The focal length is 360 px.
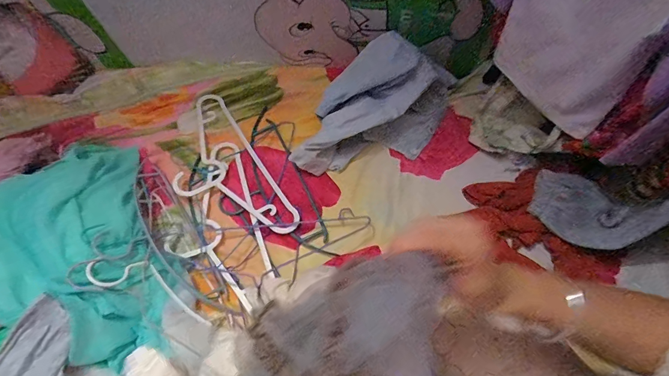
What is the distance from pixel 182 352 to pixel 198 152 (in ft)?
1.311

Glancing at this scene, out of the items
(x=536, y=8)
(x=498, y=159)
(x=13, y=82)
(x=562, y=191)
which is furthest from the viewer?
(x=13, y=82)

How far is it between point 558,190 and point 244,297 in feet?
1.947

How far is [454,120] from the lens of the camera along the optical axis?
74.6 centimetres

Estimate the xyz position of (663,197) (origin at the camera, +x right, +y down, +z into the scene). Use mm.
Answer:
(497, 15, 544)

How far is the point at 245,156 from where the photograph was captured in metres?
0.746

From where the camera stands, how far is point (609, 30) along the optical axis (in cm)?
45.0

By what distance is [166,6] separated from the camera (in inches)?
28.83

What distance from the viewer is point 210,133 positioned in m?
0.781

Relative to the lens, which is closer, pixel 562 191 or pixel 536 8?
pixel 536 8

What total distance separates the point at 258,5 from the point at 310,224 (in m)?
0.438

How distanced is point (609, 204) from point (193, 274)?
2.433ft

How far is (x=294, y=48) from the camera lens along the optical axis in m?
0.790

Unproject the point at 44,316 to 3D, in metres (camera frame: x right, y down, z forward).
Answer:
(-0.419, 0.186, 0.521)

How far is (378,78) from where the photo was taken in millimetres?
709

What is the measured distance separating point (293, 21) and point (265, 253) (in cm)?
46.6

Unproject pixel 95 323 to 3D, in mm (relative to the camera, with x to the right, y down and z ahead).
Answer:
(-360, 204, 541)

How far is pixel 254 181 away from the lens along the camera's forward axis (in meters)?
0.722

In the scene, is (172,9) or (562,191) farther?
(172,9)

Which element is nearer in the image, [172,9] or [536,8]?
[536,8]

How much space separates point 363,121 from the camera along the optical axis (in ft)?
2.273

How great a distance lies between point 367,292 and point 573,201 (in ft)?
1.737

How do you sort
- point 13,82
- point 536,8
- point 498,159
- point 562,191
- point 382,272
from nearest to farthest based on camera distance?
point 382,272 → point 536,8 → point 562,191 → point 498,159 → point 13,82
